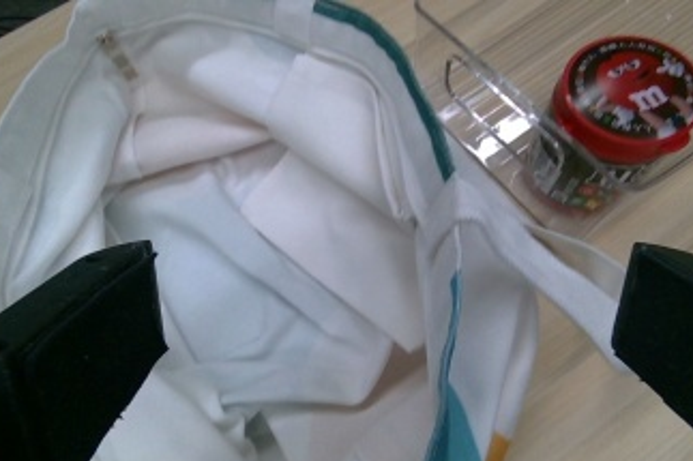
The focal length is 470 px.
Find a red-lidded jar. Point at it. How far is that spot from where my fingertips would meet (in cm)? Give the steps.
Where the fingertips would meet: at (395, 265), depth ~ 11.2 cm
Red-lidded jar: at (629, 93), depth ~ 21.5 cm
Ahead = object depth - fingertip depth = 21.5 - 11.2 = 10.3 cm
Right of the fingertips ~ 11.8 cm
Down from the fingertips ~ -7.9 cm
Distance = sqrt(ahead**2 + right**2 + down**2) = sqrt(10.3**2 + 11.8**2 + (-7.9)**2) = 17.5 cm
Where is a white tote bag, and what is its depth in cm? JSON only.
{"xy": [219, 131], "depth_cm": 29.7}
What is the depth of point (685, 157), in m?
0.29
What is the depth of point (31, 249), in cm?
24.0
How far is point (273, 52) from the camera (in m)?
0.29
